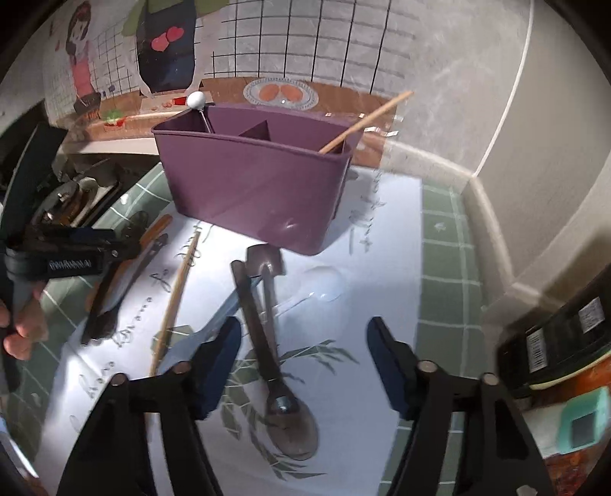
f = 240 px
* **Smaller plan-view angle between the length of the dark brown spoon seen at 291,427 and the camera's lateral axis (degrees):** 74
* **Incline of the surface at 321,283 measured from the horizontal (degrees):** 1
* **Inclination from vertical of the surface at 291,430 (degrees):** 88
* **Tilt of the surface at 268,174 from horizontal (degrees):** 89
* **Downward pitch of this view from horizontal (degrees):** 51
